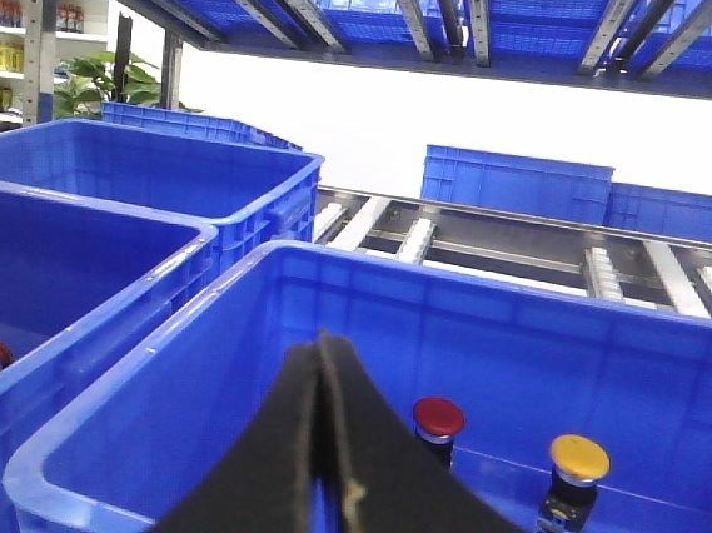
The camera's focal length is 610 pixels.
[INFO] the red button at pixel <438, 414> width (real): 4 cm
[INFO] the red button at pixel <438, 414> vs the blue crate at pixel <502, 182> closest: the red button
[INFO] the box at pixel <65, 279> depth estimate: 59 cm
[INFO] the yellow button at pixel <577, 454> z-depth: 41 cm
